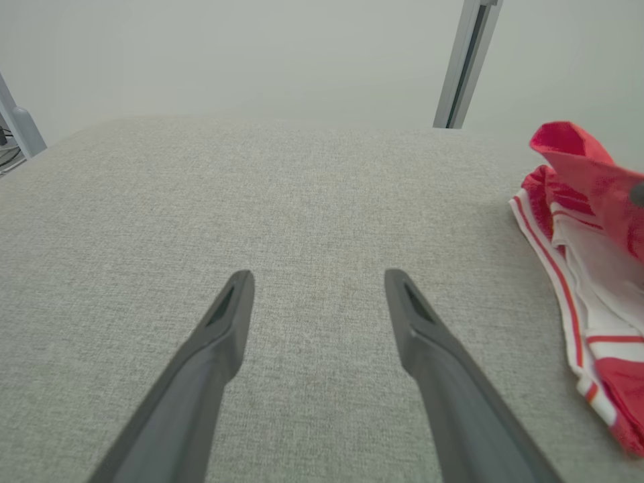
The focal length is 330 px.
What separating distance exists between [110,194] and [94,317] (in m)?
0.129

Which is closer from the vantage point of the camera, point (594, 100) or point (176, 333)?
point (176, 333)

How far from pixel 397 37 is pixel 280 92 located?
258mm

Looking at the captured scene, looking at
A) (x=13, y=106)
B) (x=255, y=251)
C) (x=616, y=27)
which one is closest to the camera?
(x=255, y=251)

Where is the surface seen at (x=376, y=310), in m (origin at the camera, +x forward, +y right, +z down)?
(0.180, 0.031, 0.039)

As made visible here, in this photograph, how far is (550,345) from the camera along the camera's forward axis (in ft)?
0.544

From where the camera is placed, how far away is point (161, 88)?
742 mm

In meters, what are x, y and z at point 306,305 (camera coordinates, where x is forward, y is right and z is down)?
(0.182, -0.008, 0.036)

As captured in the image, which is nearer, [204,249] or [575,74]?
[204,249]

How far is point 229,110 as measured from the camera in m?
0.756

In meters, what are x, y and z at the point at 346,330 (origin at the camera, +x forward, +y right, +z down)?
(0.171, 0.014, 0.047)

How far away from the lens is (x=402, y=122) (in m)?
0.726

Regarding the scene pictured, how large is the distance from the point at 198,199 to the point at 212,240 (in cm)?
5.3

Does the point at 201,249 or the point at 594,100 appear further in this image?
the point at 594,100

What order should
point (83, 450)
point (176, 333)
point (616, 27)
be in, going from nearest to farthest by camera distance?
point (83, 450) < point (176, 333) < point (616, 27)

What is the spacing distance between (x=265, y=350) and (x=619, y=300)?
196 mm

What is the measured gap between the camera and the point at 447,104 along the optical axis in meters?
0.699

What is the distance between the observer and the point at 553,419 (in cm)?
14.1

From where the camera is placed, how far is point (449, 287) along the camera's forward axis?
192mm

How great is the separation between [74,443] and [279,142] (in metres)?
0.292

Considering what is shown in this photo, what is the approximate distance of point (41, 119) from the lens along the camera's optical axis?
0.819 meters

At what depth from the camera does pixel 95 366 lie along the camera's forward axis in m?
0.157

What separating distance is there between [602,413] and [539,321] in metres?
0.054
